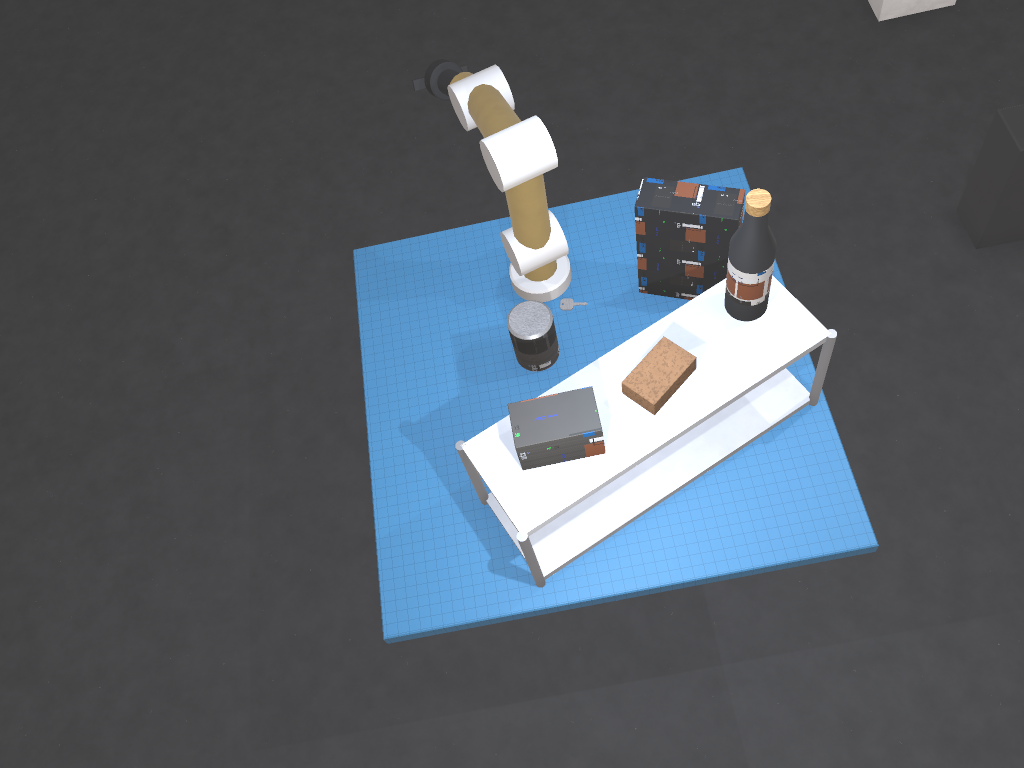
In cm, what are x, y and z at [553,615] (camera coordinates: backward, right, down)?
(-206.0, 9.0, 50.3)

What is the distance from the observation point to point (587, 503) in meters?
1.442

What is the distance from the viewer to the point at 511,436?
130.6cm

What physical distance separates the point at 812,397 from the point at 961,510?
0.809 m

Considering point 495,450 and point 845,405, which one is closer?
point 495,450

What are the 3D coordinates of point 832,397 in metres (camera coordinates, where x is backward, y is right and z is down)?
(-2.212, 0.747, 0.031)

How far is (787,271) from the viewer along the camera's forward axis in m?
2.397

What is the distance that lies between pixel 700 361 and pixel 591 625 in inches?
35.80

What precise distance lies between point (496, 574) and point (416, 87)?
35.56 inches

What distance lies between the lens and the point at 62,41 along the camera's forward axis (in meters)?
3.280

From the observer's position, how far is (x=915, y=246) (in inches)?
93.59

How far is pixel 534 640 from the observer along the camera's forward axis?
2.040 meters

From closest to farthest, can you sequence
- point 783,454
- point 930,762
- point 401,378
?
1. point 783,454
2. point 401,378
3. point 930,762

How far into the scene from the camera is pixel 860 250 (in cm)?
239.5

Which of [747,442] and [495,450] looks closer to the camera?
[495,450]

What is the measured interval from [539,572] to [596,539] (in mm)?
113

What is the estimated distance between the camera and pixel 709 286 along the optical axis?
5.109 feet
